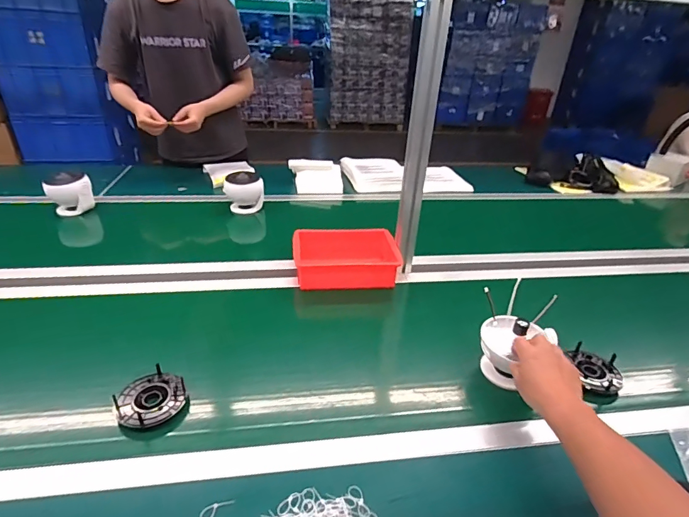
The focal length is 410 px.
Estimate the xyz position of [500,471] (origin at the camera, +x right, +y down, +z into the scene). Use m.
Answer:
(0.220, 0.301, 0.576)

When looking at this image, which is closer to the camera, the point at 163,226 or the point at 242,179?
the point at 242,179

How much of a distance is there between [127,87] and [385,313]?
1.188 metres

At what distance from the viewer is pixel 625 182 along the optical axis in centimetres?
165.7

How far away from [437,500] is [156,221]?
1.733m

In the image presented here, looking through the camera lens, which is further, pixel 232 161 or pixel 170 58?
pixel 232 161

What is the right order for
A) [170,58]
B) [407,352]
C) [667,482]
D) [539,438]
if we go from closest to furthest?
[667,482], [539,438], [407,352], [170,58]

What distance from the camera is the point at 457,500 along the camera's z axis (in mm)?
557

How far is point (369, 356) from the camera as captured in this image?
3.702 feet

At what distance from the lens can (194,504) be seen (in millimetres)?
503

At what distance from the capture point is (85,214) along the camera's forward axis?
1.232 m

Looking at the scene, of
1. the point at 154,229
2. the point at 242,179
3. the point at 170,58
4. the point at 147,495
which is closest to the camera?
the point at 147,495

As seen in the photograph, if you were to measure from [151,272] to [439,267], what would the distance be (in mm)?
687

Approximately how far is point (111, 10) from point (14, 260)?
0.945 meters

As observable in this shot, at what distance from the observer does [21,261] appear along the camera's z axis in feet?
4.956

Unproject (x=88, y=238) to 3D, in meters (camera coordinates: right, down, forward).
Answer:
(-0.792, -0.063, 1.257)

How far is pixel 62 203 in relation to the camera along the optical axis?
1182 mm

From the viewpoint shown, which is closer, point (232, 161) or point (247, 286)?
point (247, 286)

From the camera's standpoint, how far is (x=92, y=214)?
125.2 cm

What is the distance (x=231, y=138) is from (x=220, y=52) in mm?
293

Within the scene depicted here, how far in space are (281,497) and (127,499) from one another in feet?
0.618

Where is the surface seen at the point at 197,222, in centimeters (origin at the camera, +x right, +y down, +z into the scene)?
(-65.0, -15.7, 179.3)

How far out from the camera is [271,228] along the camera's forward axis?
1.639m
